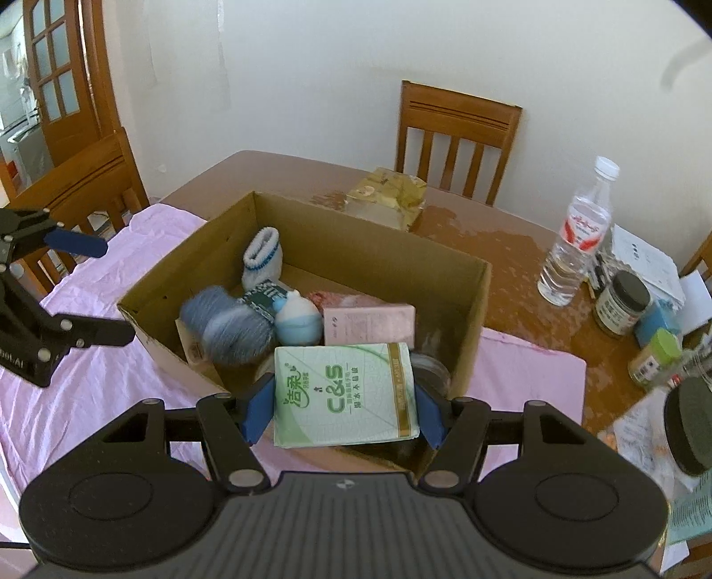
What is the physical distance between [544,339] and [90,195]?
0.919m

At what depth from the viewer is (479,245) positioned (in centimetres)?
48.6

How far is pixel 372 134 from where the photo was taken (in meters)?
1.054

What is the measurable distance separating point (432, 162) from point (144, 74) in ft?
5.022

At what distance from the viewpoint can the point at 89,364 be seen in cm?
31.3

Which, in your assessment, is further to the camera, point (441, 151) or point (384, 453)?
point (441, 151)

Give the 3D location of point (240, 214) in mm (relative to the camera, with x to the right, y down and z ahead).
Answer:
(-121, -105, 363)

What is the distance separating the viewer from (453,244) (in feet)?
1.588

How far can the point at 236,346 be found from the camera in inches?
10.71

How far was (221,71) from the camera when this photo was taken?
1.061m

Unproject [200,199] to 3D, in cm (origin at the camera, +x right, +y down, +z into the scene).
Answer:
(-27.1, -19.9, 55.9)

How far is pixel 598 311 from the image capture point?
380 millimetres

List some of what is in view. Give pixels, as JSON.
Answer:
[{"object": "cardboard box", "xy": [471, 320]}]

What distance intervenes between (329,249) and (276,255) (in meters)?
0.063

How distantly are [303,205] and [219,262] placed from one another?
0.380 ft

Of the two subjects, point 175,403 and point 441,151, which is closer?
point 175,403

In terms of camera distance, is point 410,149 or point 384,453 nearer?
point 384,453

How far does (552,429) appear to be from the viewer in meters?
0.074
